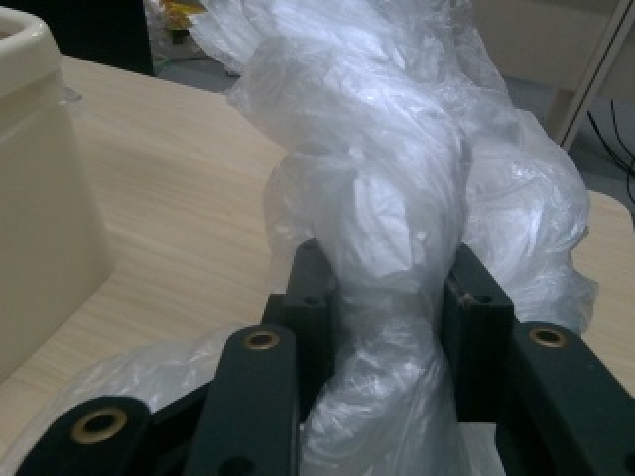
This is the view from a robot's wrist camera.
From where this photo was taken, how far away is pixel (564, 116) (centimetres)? 137.9
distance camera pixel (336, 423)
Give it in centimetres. 7.3
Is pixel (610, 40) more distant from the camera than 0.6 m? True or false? true
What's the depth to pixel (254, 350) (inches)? 2.7
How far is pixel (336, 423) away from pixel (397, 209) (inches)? 1.6
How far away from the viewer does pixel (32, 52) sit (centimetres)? 18.6
